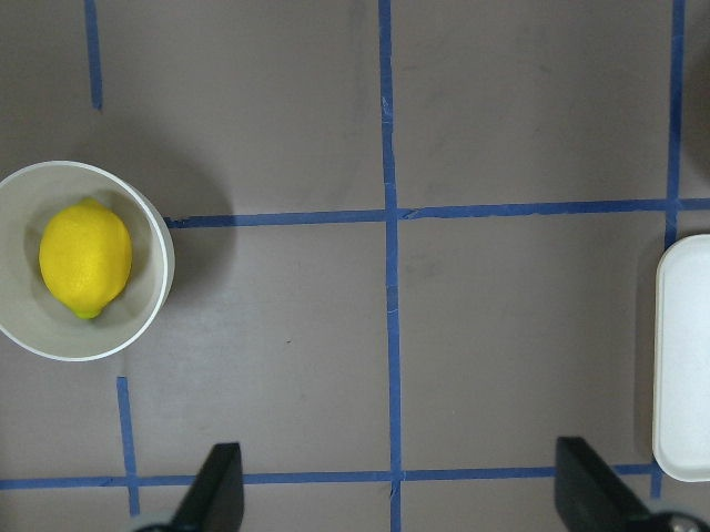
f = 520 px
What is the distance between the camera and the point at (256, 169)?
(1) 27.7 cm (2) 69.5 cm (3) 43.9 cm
3
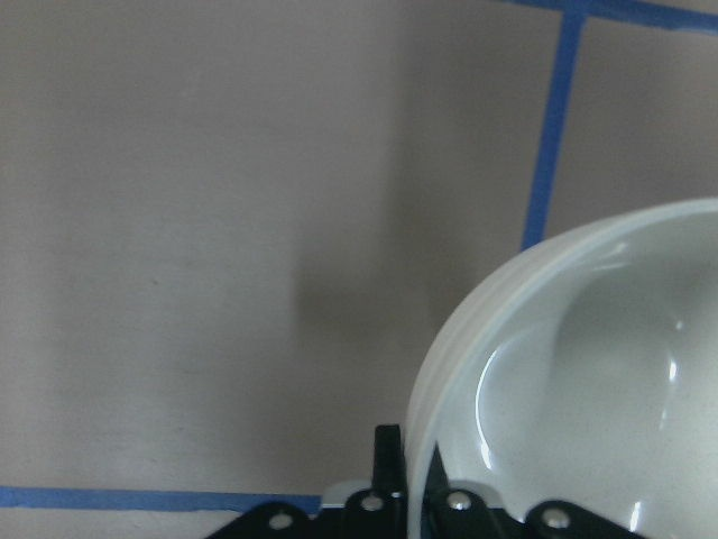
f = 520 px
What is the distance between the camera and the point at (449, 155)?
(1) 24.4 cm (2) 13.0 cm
1
